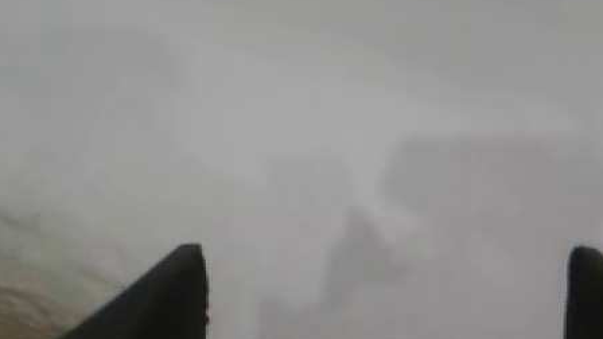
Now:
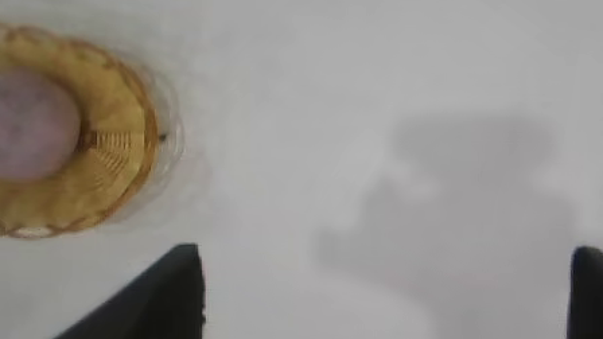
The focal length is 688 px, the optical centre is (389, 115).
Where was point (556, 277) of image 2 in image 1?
out of view
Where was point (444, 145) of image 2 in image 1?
out of view
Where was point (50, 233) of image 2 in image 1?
out of view
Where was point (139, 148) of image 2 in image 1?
out of view
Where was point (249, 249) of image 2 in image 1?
out of view
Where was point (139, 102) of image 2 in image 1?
out of view
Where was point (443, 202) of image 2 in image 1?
out of view
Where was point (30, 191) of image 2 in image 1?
out of view
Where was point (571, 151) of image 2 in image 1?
out of view
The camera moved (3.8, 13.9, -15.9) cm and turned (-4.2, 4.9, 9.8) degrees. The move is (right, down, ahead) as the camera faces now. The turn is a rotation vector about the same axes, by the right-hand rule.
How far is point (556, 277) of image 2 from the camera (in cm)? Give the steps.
Match in image 1: out of view, so can't triangulate
Depth by eye ≈ 39.8 cm
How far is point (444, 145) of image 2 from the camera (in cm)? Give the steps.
Match in image 1: out of view, so can't triangulate
Depth by eye ≈ 41.5 cm
